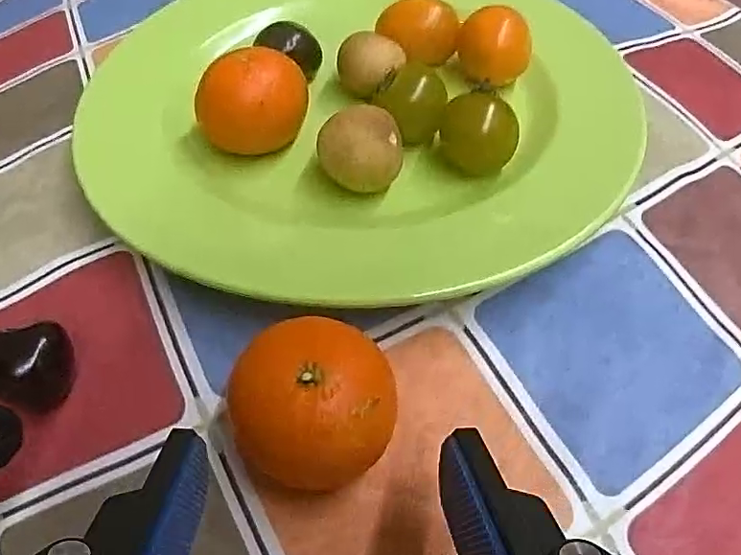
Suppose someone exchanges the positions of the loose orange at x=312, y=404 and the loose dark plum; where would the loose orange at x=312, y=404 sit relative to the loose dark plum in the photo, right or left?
left
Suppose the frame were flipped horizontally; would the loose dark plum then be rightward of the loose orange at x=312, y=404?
yes
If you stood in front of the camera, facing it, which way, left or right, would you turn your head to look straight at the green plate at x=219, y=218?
right
